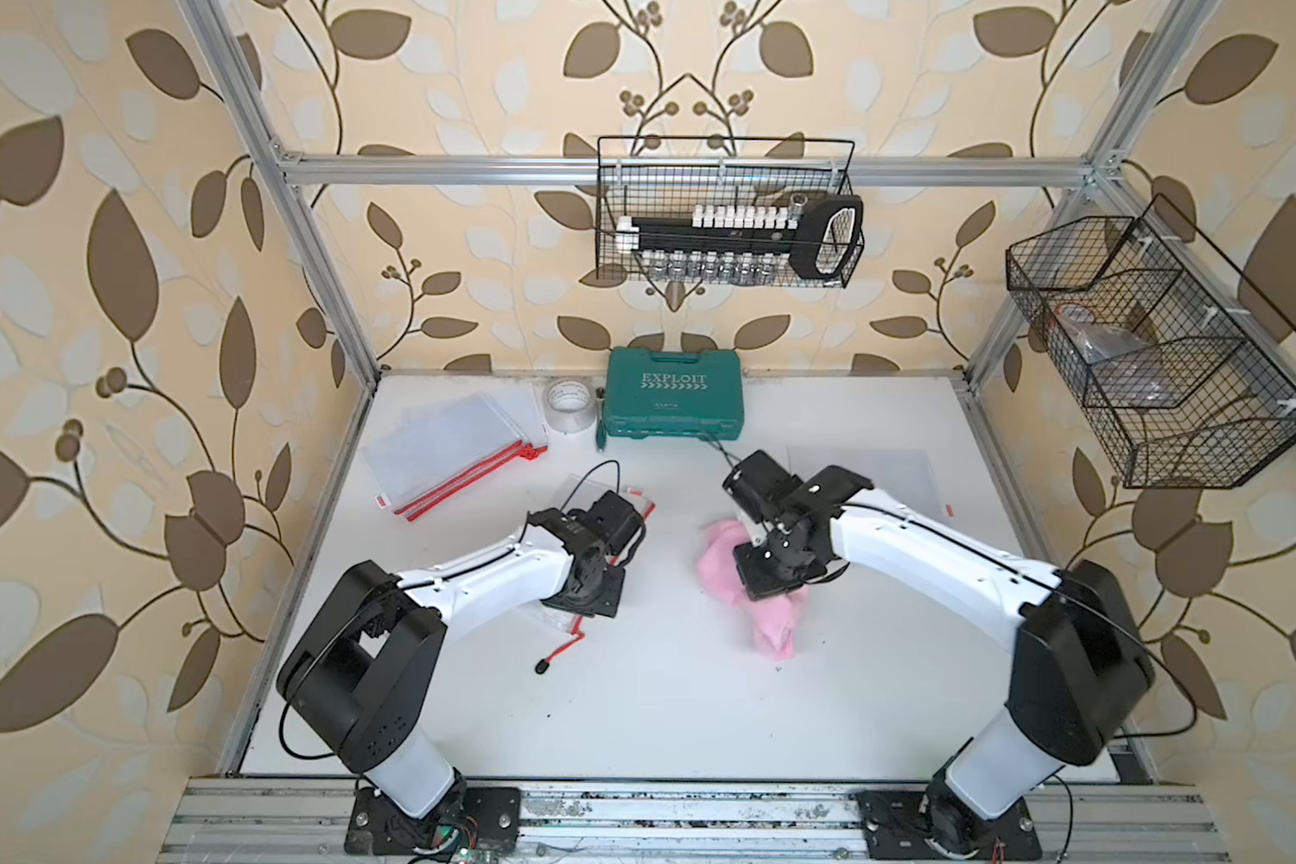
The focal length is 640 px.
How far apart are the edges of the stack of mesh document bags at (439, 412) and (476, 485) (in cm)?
17.0
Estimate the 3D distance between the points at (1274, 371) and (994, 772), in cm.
49.9
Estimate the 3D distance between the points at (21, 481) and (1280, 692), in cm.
127.2
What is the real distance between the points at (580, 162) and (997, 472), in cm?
86.6
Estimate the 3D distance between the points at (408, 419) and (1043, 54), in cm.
110.0
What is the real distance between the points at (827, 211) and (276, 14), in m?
0.74
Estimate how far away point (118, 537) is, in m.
0.68
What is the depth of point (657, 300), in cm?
113.4
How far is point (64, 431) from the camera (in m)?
0.61
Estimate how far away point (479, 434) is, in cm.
115.9
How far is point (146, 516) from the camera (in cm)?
72.2
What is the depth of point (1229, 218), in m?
0.74
